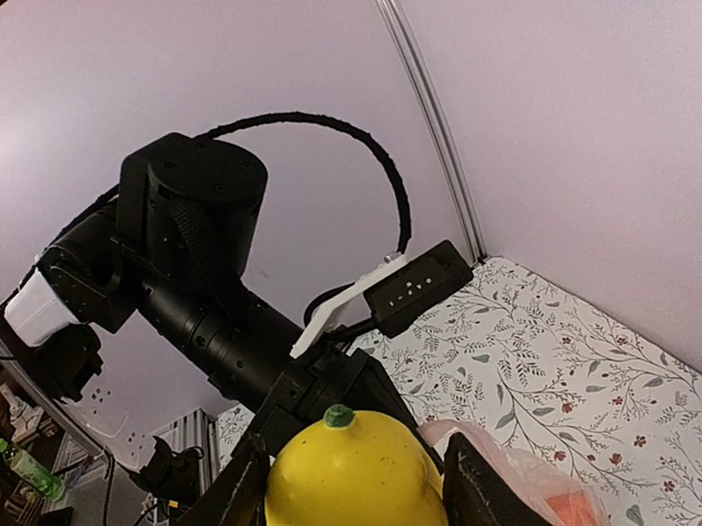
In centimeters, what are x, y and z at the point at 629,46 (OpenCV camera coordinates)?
(29.5, -22.9, 27.6)

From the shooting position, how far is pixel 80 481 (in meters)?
0.646

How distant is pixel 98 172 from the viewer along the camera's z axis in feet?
1.764

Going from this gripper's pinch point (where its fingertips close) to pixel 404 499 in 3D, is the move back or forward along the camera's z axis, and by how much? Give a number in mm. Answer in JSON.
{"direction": "back", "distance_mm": 21}

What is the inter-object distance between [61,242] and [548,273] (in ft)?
2.355

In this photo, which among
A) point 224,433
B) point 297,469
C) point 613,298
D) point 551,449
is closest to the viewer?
point 297,469

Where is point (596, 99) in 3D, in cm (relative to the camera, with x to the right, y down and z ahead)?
(29.8, -19.8, 36.1)

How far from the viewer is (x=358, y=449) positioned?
0.256 feet

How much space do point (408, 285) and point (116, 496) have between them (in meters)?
0.824

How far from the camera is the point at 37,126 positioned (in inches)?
18.42

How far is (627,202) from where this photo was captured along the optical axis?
1.295ft

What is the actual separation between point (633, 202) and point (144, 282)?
0.529 metres

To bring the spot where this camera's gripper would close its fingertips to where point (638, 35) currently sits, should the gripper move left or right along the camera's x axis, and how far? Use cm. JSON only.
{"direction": "right", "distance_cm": 29.4}

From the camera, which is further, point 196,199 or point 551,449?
point 551,449

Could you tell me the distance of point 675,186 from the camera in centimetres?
31.3

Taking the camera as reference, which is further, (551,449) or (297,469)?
(551,449)

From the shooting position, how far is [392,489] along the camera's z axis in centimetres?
7.3

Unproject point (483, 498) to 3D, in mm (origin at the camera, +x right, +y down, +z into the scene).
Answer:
(26, 48, 62)

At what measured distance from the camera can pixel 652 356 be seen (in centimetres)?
41.0

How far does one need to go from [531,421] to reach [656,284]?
0.260 meters

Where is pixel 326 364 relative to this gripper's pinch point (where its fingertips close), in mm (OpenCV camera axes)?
(-14, -3, 79)

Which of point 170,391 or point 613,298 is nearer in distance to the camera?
point 613,298

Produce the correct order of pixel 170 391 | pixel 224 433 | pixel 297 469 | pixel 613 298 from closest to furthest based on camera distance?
pixel 297 469, pixel 613 298, pixel 224 433, pixel 170 391

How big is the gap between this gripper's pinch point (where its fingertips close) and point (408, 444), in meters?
0.018

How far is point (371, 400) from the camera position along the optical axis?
6.95 inches

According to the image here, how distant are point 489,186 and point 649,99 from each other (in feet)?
1.330

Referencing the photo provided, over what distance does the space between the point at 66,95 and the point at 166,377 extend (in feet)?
1.945
